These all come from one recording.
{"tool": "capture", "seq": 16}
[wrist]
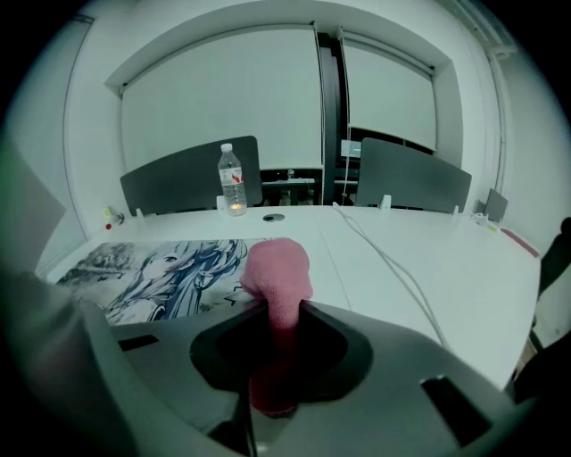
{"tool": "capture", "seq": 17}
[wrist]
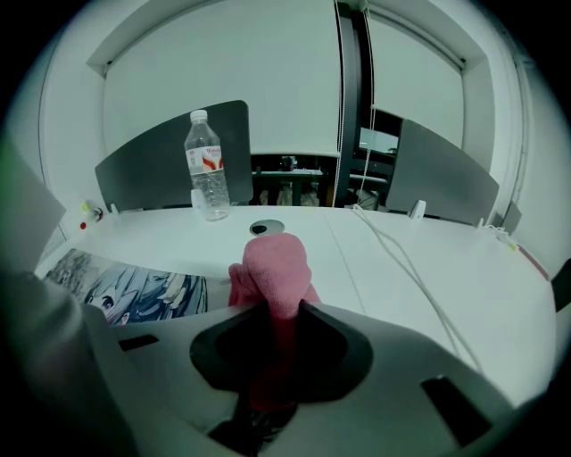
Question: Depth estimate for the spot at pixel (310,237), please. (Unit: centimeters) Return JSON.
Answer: {"estimate_cm": 23}

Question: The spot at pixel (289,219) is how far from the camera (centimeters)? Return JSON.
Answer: {"estimate_cm": 29}

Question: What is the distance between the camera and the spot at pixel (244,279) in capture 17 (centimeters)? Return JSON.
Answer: {"estimate_cm": 12}

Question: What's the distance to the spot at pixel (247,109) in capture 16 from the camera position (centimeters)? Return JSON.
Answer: {"estimate_cm": 48}

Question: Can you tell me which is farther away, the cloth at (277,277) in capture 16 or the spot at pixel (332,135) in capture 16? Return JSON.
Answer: {"estimate": "spot at pixel (332,135) in capture 16"}

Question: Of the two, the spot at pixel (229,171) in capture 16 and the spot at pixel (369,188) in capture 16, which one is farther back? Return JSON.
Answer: {"estimate": "spot at pixel (369,188) in capture 16"}

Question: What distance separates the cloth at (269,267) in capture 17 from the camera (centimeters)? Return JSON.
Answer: {"estimate_cm": 11}

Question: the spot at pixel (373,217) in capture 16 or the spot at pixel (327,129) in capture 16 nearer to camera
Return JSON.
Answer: {"estimate": "spot at pixel (373,217) in capture 16"}

